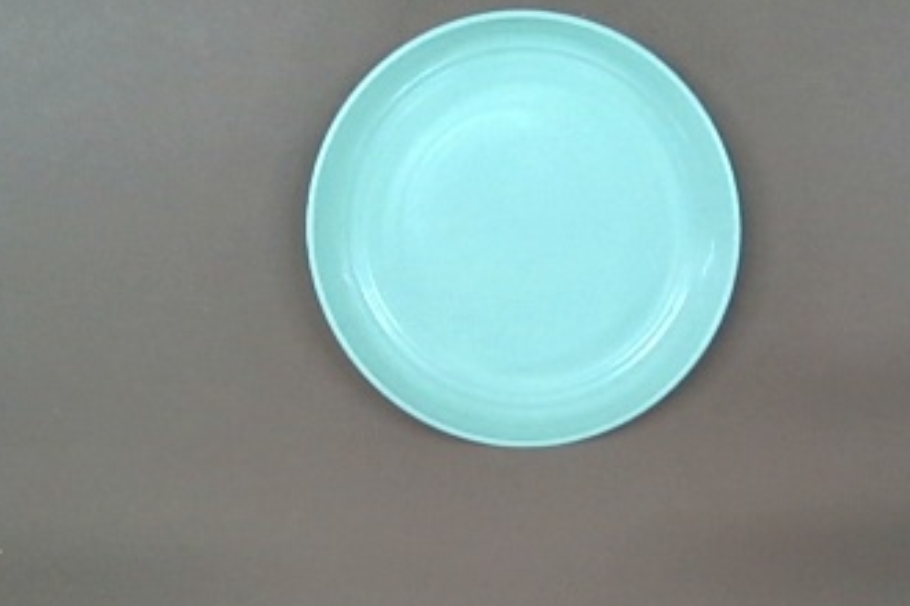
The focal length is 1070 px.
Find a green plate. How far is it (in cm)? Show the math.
Pixel: (525, 227)
Edges: (523, 12), (523, 447)
Apparent size = 447 - 12 = 435 px
Physical size ≈ 19.9 cm
Depth = focal length · physical size / apparent size = 1070 · 19.9 / 435 = 48.9 cm
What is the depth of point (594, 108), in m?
0.49
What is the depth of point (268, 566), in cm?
55.4
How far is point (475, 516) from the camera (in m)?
0.55
